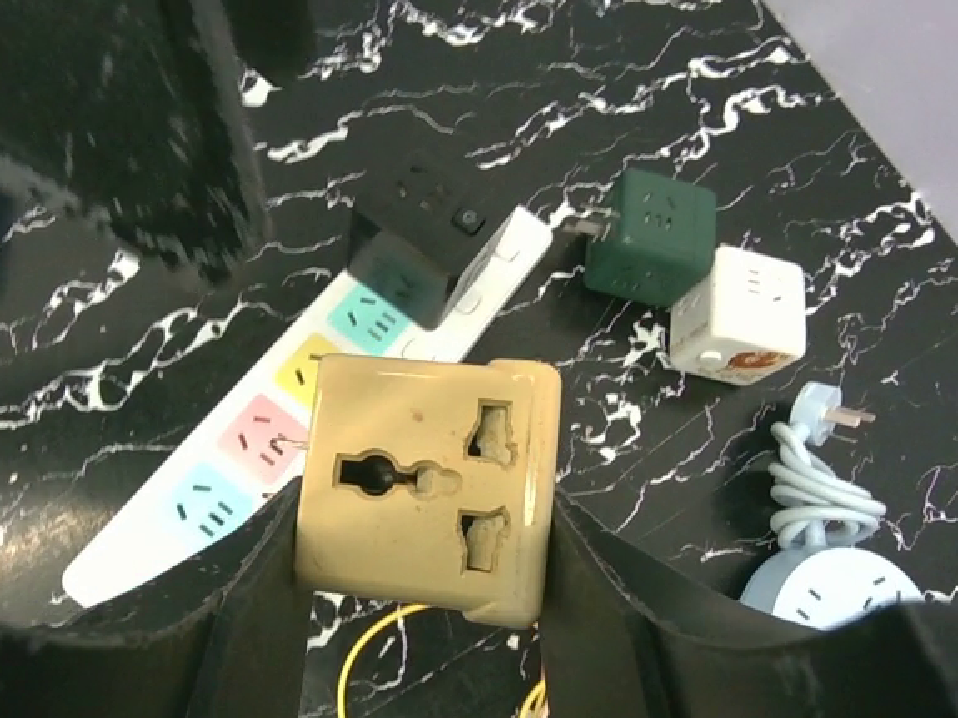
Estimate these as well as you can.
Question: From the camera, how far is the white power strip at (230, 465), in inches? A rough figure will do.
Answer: 12 in

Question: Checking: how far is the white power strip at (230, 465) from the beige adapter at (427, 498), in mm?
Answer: 210 mm

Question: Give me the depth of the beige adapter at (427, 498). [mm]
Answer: 114 mm

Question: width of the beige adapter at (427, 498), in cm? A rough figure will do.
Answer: 4 cm

